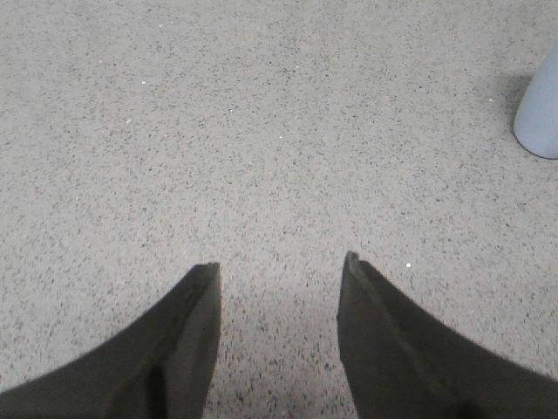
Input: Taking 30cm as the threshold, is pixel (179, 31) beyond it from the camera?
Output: Yes
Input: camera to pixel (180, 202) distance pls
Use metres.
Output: The camera is 0.329m from pixel (180, 202).
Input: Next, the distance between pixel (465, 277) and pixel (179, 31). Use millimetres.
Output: Just about 336mm.
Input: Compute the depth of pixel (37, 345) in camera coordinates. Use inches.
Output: Somewhere near 10.8in.
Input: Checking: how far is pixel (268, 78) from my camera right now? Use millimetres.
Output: Roughly 395mm.
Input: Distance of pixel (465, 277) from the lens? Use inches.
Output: About 12.1in from the camera.
